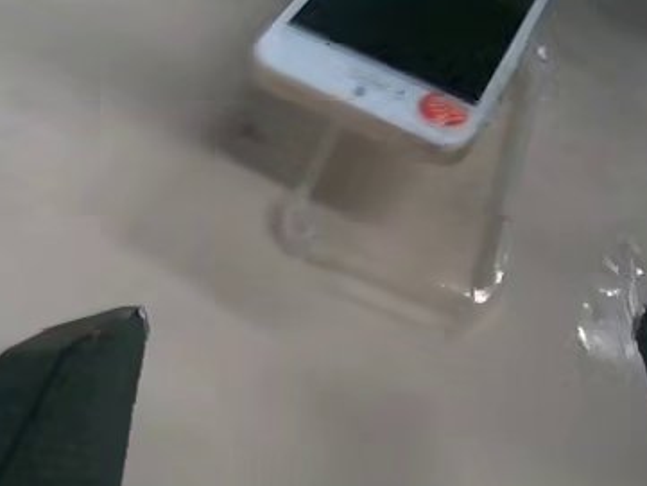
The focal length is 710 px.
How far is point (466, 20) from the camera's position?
200 millimetres

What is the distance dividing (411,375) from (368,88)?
0.231ft

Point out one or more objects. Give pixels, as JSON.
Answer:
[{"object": "clear plastic phone case", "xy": [402, 221]}]

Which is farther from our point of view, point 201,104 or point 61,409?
point 201,104

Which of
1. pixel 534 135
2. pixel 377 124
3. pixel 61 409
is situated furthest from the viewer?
pixel 534 135

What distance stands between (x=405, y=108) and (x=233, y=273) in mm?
58

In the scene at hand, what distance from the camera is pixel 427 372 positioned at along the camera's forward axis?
165mm

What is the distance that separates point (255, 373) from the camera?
155mm

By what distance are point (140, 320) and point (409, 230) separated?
0.108m

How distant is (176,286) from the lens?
0.167 m

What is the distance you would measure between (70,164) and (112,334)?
109mm

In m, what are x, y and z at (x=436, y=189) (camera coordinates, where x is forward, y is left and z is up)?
(0.206, -0.033, 0.015)

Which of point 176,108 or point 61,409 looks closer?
point 61,409

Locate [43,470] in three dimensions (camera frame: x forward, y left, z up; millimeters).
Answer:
(66, 27, -22)

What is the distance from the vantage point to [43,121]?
0.623 feet

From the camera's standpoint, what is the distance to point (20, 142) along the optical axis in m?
0.184

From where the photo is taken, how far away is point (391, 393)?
0.521 ft

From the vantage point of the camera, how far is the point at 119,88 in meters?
0.202
